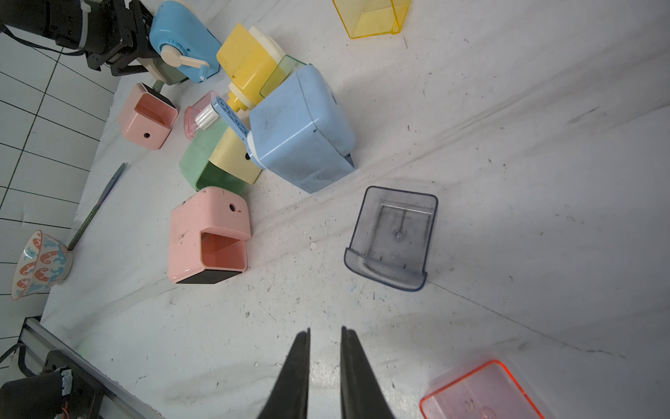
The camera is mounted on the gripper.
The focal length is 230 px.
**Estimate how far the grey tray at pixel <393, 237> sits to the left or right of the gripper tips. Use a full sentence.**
The arm's lateral step to align the jaws with the grey tray at pixel <393, 237> is 5 cm to the right.

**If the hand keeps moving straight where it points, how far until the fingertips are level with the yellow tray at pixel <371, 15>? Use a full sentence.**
The approach-axis offset between the TCP and the yellow tray at pixel <371, 15> is 24 cm.

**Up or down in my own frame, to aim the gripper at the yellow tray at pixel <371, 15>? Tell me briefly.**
Move the gripper up.

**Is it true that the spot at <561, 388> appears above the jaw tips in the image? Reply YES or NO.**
NO.

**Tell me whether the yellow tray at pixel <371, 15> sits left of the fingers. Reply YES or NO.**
NO.

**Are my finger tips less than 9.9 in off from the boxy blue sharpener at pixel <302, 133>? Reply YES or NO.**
YES.

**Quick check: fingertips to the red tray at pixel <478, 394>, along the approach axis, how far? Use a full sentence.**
The approach-axis offset between the TCP and the red tray at pixel <478, 394> is 2 cm.

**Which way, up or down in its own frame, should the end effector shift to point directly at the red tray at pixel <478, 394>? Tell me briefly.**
It's down.

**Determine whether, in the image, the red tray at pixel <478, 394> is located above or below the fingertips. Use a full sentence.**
The red tray at pixel <478, 394> appears below the fingertips in the image.

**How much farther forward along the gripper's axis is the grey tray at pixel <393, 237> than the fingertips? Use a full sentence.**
Along where the gripper points, the separation between its tips and the grey tray at pixel <393, 237> is 9 cm.

